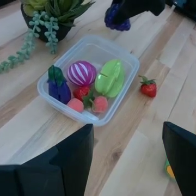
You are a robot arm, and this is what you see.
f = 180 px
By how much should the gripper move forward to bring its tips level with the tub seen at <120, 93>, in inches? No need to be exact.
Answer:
7 inches.
